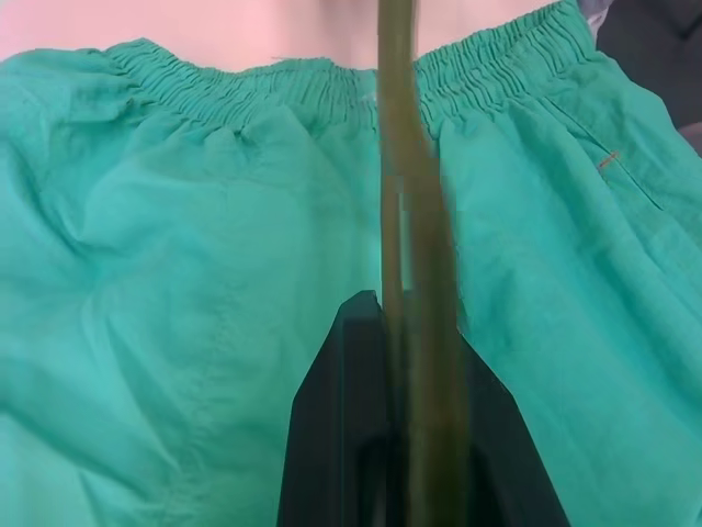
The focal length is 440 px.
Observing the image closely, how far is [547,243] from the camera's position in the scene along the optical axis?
15.3 cm

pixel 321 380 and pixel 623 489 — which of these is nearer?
pixel 321 380

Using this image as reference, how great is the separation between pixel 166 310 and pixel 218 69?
135 millimetres

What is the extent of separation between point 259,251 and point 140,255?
0.046 metres

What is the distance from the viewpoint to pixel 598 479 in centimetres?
12.1

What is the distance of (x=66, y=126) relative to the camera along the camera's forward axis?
183 millimetres

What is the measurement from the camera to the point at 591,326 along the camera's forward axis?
140mm

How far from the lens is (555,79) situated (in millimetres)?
180

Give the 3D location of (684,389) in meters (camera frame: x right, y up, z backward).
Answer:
(0.104, -0.038, -0.132)

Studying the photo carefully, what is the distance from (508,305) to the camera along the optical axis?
139 millimetres

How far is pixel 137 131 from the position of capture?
0.625 ft

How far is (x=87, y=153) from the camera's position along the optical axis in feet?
0.602

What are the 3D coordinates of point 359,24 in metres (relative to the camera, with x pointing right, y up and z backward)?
(0.005, 0.126, -0.223)

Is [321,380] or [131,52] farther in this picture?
[131,52]

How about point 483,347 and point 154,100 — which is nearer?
point 483,347

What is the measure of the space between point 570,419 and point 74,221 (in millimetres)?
198

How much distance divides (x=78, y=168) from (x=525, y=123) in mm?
187
